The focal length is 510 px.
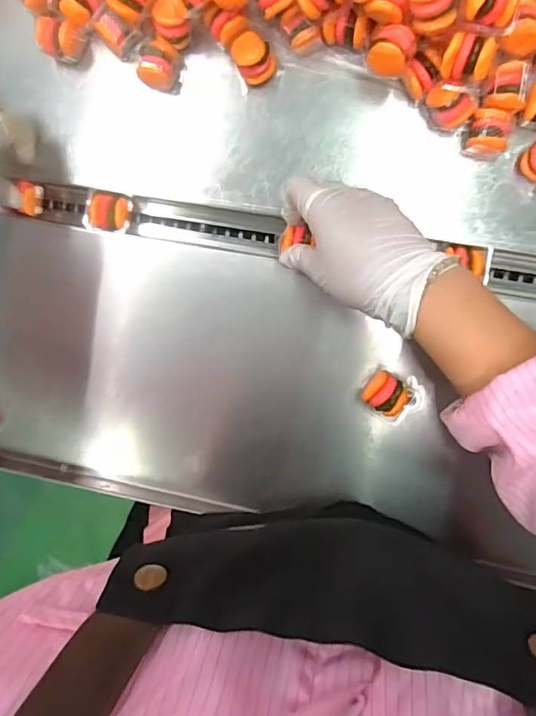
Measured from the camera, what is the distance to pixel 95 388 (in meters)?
0.47

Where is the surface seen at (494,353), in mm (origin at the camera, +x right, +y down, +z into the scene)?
(130, -3, 300)

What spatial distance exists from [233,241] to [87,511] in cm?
95.6

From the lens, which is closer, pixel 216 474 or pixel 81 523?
pixel 216 474

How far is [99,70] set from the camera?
1.414ft

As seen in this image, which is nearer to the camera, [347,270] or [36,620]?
[36,620]

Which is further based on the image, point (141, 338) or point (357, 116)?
point (141, 338)

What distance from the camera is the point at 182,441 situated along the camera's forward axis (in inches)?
19.02

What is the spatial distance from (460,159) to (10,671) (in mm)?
443

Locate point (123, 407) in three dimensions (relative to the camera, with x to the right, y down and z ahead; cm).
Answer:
(-13.4, 4.5, 47.4)

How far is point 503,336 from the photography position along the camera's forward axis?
301mm

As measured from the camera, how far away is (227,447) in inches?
18.99

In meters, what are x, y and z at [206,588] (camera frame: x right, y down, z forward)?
(-0.029, 0.108, 0.246)

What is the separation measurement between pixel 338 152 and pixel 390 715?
37.6 cm

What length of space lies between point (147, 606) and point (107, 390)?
0.26 metres

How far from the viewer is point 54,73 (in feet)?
1.41

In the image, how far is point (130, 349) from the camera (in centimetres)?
46.9

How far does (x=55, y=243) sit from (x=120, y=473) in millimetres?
217

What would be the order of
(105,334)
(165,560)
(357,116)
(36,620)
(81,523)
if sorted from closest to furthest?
(36,620) < (165,560) < (357,116) < (105,334) < (81,523)

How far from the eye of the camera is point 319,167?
42.2 centimetres

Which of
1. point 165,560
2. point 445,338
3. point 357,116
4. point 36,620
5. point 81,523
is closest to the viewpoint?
point 36,620

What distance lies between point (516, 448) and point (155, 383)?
0.31 meters

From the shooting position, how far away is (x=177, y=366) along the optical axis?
1.569 feet
